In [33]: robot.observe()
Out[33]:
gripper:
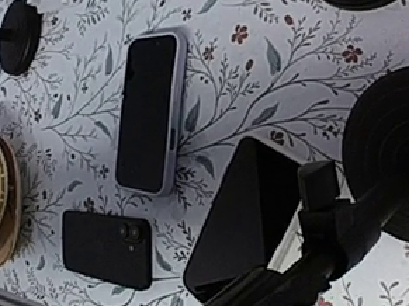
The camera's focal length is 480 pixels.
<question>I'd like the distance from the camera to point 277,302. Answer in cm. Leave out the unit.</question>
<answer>12.5</answer>
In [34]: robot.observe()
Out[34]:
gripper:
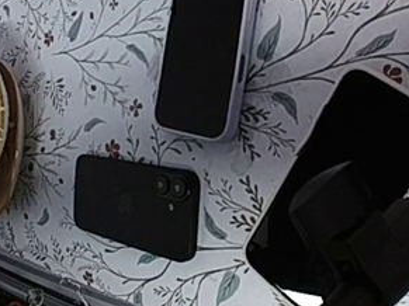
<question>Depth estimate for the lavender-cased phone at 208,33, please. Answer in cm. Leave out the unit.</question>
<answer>33.2</answer>
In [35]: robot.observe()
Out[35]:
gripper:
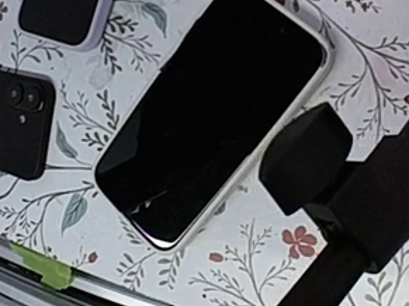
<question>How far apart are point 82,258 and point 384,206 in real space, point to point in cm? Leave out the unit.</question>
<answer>24.0</answer>
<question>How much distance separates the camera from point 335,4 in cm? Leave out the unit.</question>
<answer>23.5</answer>
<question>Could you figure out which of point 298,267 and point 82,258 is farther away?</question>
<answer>point 82,258</answer>
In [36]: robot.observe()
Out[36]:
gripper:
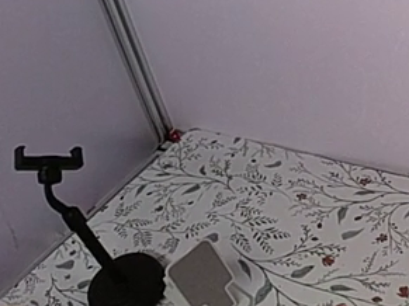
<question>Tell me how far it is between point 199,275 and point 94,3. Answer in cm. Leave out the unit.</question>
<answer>50.9</answer>
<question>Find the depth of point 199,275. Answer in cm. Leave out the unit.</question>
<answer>52.0</answer>
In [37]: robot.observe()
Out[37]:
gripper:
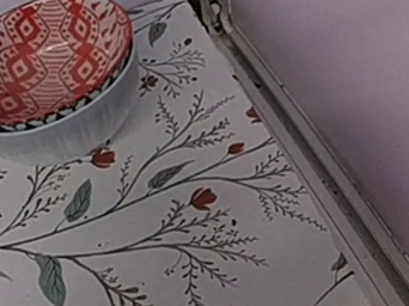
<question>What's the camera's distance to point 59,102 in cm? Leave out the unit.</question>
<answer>30.6</answer>
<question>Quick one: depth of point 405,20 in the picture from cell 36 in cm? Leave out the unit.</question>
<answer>50.4</answer>
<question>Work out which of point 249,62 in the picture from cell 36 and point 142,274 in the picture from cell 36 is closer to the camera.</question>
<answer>point 142,274 in the picture from cell 36</answer>
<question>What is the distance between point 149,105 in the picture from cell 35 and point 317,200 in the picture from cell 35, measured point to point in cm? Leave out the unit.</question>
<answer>16.9</answer>
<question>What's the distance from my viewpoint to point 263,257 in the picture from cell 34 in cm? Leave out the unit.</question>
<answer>30.4</answer>
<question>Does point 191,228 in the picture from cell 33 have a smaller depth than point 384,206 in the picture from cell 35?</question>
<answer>nope</answer>
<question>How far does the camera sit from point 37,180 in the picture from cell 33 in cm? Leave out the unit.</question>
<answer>59.6</answer>
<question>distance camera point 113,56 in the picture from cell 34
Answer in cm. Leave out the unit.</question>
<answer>41.7</answer>
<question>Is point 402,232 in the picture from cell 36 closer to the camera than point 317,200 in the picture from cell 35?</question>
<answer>nope</answer>
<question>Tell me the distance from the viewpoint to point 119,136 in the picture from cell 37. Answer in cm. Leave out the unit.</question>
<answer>31.7</answer>
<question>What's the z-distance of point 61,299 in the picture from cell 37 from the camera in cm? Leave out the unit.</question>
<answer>24.5</answer>
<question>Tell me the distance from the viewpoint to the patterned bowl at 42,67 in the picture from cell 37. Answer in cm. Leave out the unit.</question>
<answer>31.7</answer>
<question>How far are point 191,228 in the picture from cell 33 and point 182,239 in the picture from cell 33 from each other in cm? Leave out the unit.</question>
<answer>1.6</answer>
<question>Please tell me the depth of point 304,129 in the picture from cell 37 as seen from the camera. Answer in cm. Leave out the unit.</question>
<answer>32.9</answer>
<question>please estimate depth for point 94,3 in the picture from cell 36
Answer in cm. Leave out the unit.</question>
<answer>78.6</answer>
